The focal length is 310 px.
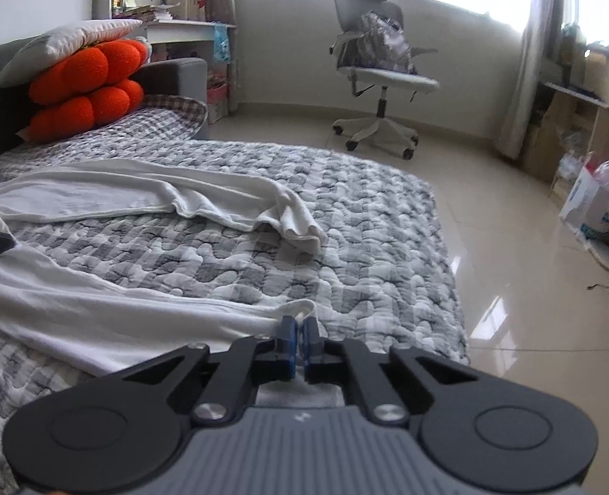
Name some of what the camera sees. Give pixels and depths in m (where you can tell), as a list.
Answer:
- white pillow (72, 40)
- quilt (338, 224): 0.271 m

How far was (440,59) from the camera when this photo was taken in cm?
178.1

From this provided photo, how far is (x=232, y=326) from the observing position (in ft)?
0.522

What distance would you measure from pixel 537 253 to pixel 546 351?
537 mm

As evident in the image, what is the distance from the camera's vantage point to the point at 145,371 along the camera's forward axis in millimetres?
71

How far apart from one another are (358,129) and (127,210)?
1.828 metres

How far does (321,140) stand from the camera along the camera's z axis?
1776mm

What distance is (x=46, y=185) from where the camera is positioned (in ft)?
1.045

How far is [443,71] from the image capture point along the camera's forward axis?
6.011 feet

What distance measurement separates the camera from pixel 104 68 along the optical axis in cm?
55.7

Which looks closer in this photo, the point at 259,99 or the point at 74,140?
the point at 74,140

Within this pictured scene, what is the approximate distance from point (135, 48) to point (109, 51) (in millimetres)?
91

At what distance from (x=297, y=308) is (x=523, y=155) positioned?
2398mm

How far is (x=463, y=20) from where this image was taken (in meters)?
1.555

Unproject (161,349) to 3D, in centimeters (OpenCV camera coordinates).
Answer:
(-8.1, 5.8, 15.2)

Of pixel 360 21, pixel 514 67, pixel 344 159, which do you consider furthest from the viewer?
pixel 514 67

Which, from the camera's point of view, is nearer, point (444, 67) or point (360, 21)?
point (360, 21)

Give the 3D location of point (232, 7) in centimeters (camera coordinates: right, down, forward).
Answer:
(-51.9, -175.6, 167.3)
